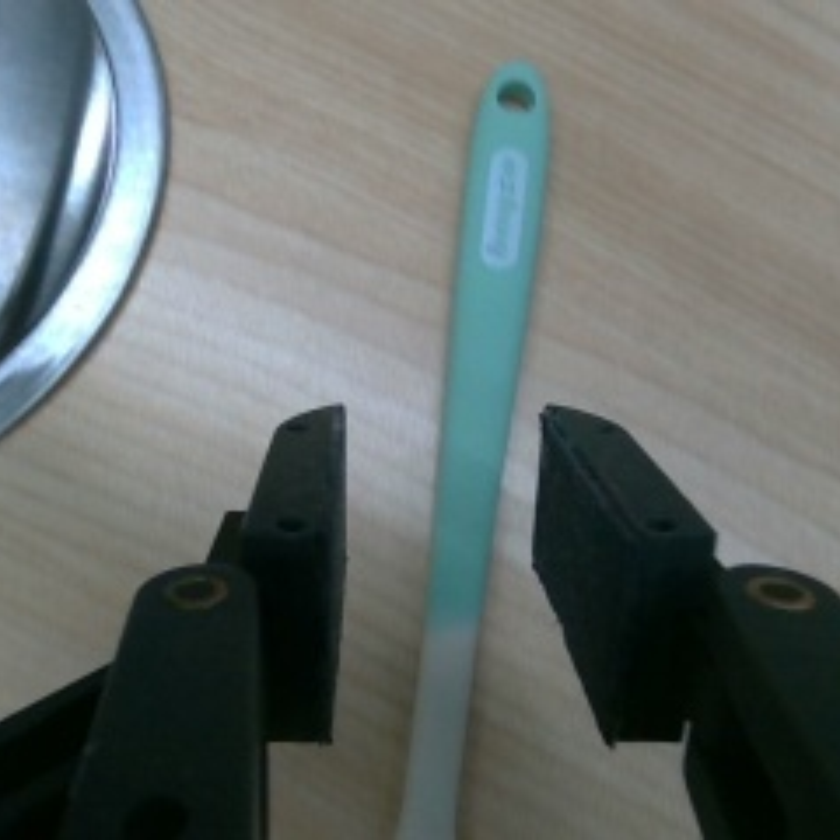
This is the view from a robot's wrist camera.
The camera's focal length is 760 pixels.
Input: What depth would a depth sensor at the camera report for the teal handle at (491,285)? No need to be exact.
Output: Close to 6 inches.
